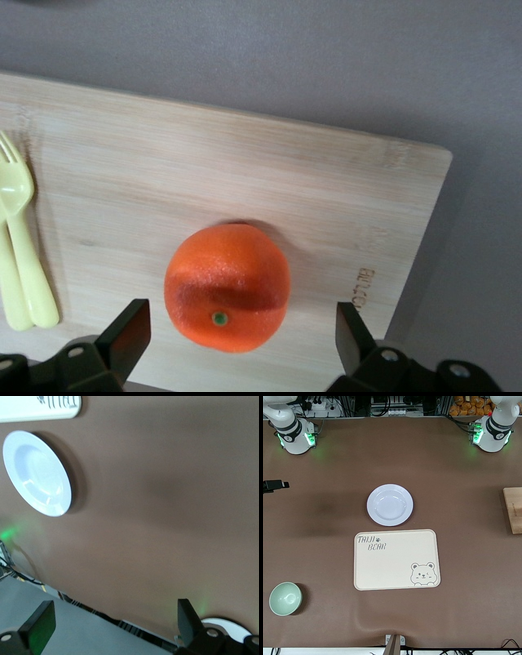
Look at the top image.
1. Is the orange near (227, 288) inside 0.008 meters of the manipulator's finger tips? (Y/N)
N
